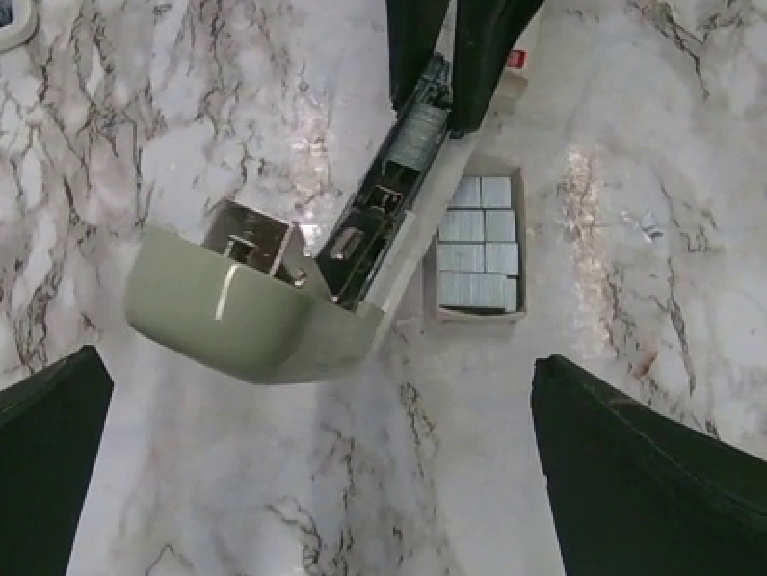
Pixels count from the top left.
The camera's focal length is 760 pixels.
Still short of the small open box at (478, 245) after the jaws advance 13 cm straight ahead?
no
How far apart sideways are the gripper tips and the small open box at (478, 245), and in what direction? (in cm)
From here, 5.2 cm right.
